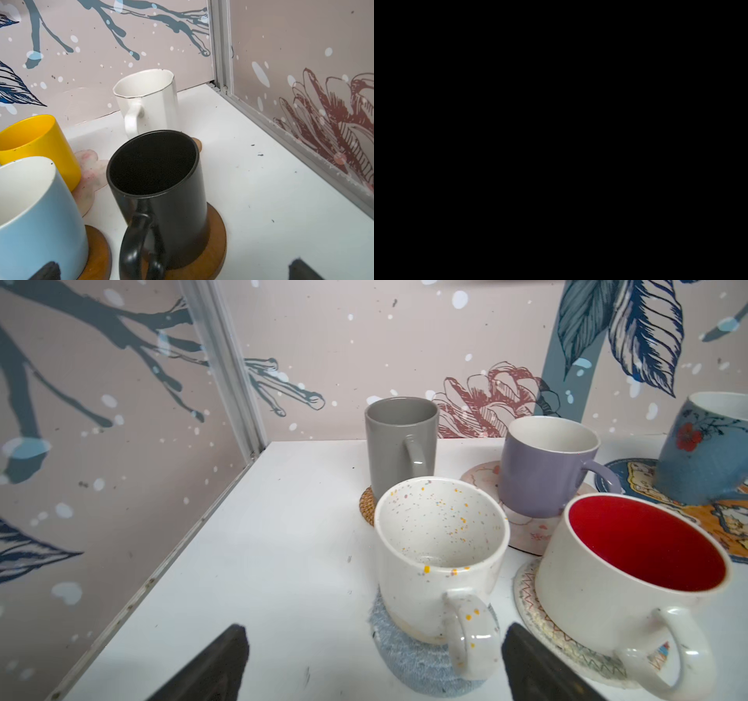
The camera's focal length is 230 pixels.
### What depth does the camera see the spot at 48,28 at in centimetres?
approx. 45 cm

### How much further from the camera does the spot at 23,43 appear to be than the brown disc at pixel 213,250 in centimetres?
approx. 22 cm

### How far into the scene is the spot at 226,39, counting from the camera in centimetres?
approx. 54 cm

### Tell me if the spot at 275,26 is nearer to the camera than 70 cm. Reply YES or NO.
YES

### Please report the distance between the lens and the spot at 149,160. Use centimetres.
approx. 24 cm

